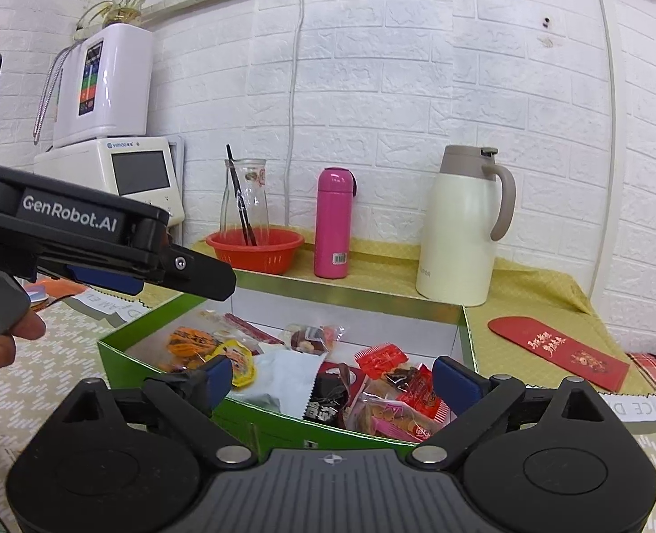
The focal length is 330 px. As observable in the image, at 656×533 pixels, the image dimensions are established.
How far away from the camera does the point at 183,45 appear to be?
2.219ft

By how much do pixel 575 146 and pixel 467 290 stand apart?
1.213 feet

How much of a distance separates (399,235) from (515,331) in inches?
11.84

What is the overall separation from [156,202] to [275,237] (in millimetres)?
296

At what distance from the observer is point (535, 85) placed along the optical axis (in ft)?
1.57

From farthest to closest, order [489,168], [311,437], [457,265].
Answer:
1. [457,265]
2. [489,168]
3. [311,437]

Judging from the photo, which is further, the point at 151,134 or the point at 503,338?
the point at 151,134

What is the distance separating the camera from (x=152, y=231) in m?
0.09

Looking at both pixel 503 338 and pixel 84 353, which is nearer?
pixel 84 353

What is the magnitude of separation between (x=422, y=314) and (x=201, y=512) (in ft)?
1.07

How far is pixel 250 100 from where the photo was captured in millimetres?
666

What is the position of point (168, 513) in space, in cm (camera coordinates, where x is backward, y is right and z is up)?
(-3.7, -2.5, -3.8)

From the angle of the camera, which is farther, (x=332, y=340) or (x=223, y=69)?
(x=223, y=69)

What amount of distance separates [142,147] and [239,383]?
672 mm

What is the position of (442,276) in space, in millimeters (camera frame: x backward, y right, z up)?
(-519, 184, -16)

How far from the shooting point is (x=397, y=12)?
1.708 feet

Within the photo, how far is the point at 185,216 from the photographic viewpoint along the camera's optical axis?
79.5 cm

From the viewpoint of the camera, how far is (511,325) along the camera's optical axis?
0.44 meters

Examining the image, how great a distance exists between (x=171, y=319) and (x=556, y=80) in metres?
0.74

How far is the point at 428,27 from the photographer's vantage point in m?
0.51

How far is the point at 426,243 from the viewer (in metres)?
0.55

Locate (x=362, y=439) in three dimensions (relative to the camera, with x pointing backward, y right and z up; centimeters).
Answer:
(-15.3, 1.7, -8.8)

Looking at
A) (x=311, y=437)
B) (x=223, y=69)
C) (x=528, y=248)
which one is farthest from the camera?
(x=223, y=69)
